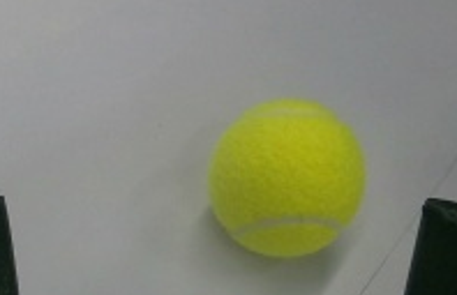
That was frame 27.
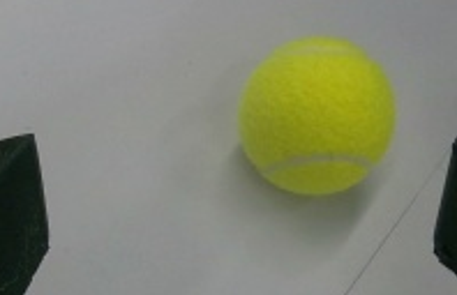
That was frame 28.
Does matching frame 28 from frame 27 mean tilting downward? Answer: yes
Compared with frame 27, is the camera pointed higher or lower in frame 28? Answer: lower
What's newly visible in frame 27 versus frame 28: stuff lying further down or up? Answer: up
